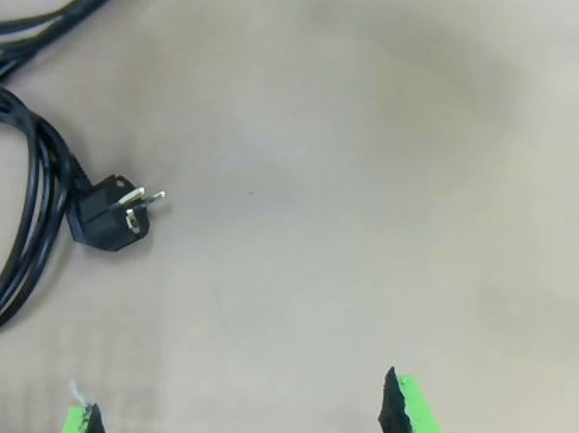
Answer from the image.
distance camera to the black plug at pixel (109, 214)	9.9 in.
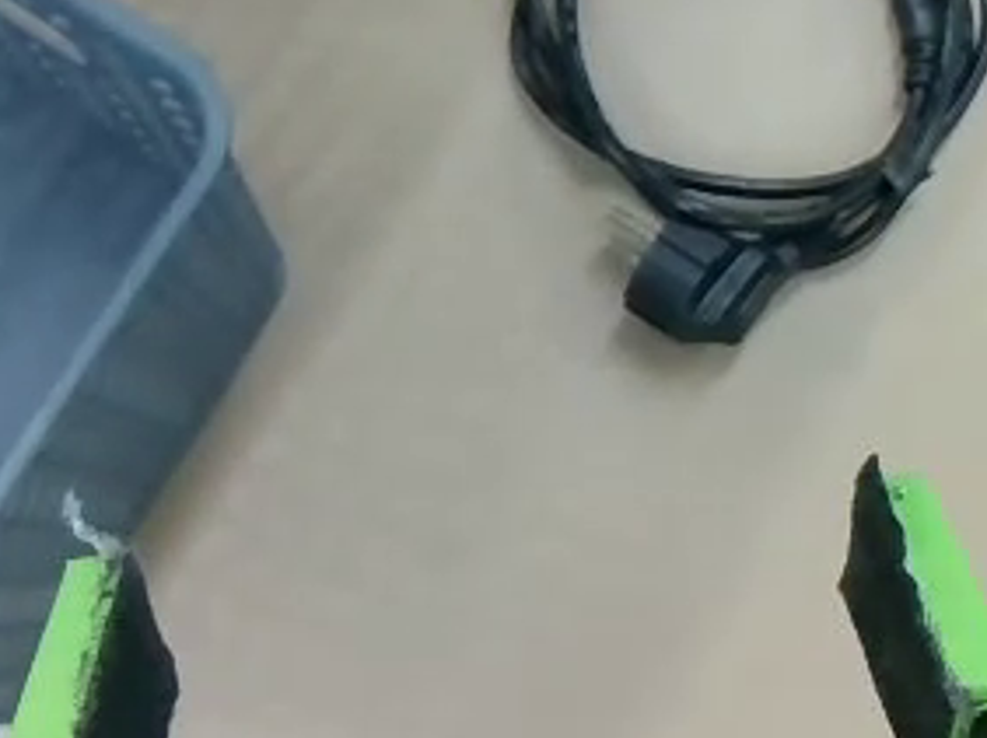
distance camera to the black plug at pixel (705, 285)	14.4 in.
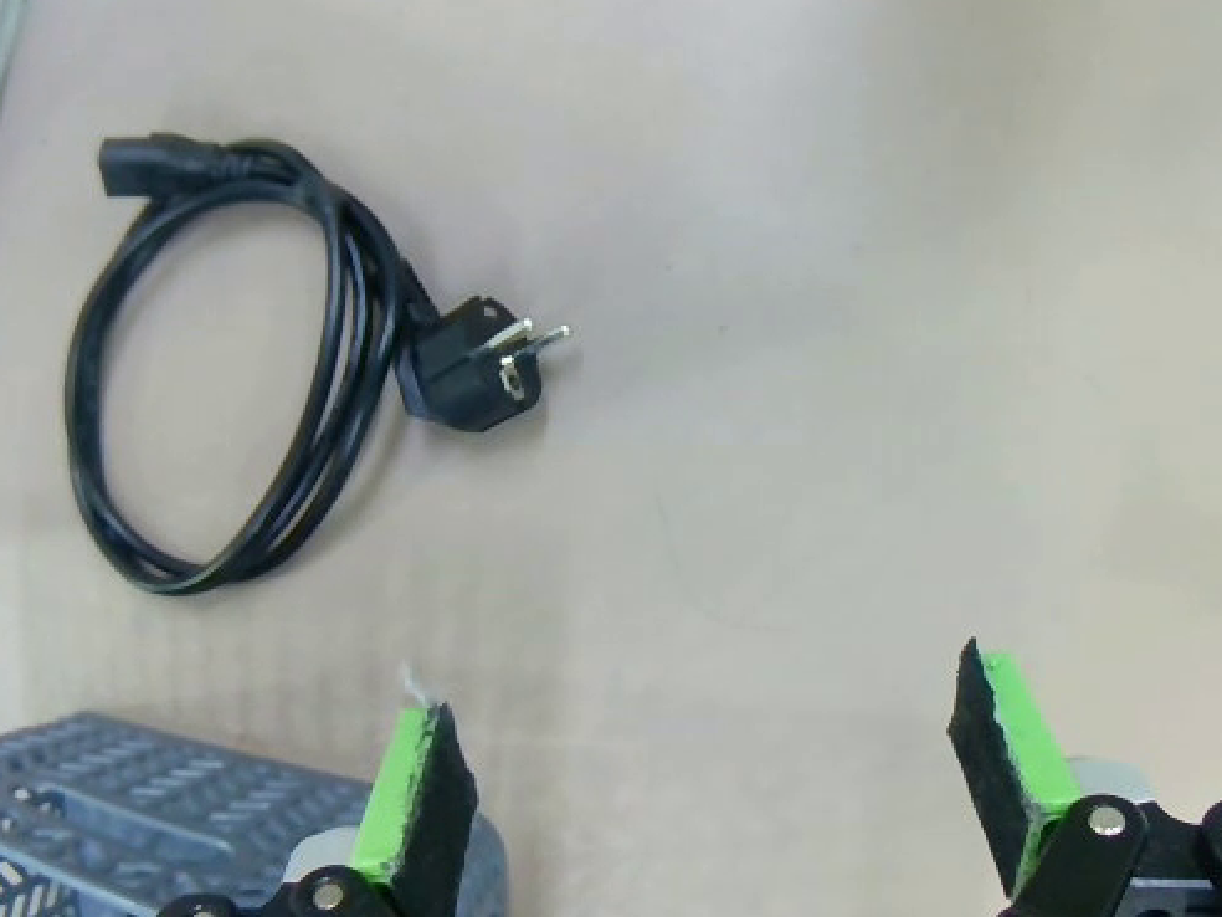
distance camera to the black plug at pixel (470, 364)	10.0 in.
